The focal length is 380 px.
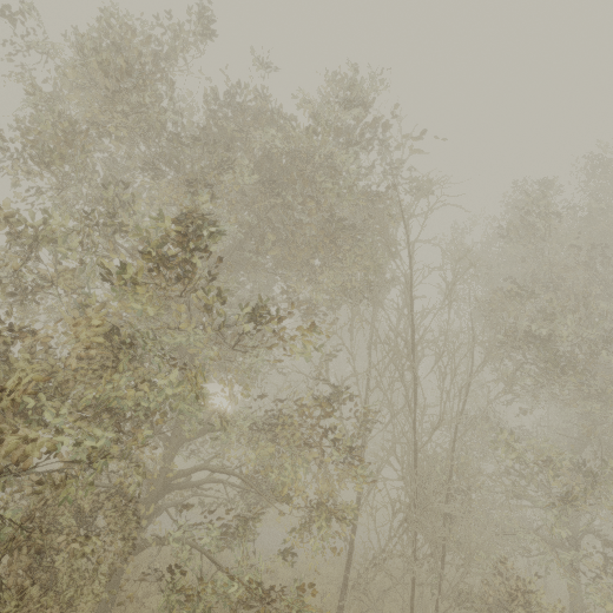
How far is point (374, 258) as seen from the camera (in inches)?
332

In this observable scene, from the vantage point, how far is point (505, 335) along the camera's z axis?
9.26 m

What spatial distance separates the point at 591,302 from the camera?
9451 mm

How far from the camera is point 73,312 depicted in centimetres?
423

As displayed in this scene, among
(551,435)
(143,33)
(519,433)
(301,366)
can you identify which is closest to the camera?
(143,33)

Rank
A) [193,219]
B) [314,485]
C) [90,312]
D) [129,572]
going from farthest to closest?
[314,485] → [129,572] → [193,219] → [90,312]

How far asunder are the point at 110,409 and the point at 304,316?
5.14 metres

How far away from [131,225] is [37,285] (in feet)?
5.04

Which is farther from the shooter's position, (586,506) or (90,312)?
(586,506)

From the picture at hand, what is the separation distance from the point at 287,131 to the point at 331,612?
11.7 m

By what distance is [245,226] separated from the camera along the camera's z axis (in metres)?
9.10

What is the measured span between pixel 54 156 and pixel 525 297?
10.3 metres

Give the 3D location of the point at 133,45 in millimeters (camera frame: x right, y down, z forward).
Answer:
(-3263, -4969, 7593)

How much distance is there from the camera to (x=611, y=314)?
35.8 feet

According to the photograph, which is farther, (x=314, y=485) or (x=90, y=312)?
(x=314, y=485)

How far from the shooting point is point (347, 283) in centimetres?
819

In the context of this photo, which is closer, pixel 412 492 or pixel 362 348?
pixel 412 492

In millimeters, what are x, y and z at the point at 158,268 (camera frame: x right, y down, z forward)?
(-1631, -421, 4336)

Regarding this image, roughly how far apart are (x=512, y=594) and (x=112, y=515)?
26.2 ft

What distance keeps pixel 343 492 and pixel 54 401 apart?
73.7 ft

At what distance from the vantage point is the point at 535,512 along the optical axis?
49.0ft

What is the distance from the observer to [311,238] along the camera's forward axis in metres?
7.74

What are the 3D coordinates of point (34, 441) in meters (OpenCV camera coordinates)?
(-2.75, 1.38, 4.00)
